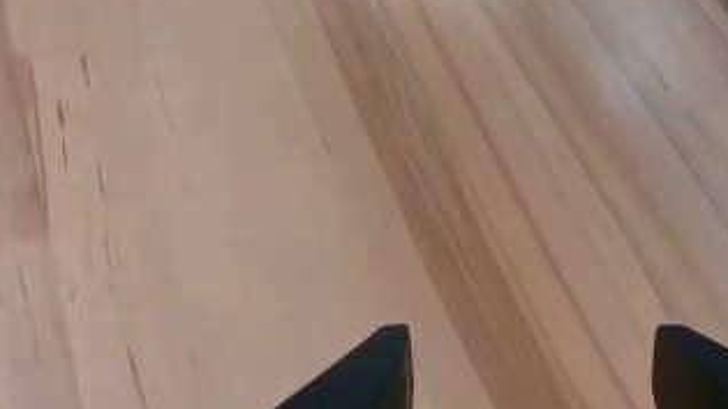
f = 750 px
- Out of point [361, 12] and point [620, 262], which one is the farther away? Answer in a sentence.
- That's point [361, 12].
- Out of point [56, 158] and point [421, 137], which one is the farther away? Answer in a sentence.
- That's point [421, 137].
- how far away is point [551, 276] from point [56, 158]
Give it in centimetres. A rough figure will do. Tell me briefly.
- About 17 centimeters, straight-line.
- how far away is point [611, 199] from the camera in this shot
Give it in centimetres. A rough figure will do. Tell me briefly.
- Estimated at 31 centimeters.
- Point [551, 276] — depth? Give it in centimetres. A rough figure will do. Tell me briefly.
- About 27 centimeters from the camera.
